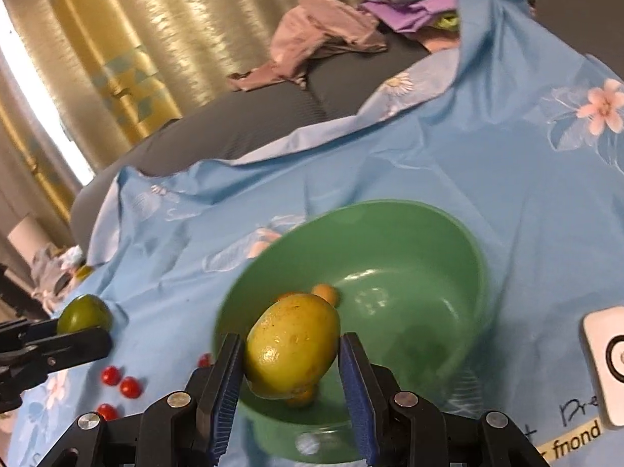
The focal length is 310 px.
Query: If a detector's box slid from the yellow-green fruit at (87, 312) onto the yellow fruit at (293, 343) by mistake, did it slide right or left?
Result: right
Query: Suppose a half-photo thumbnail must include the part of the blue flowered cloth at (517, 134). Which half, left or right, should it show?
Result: right
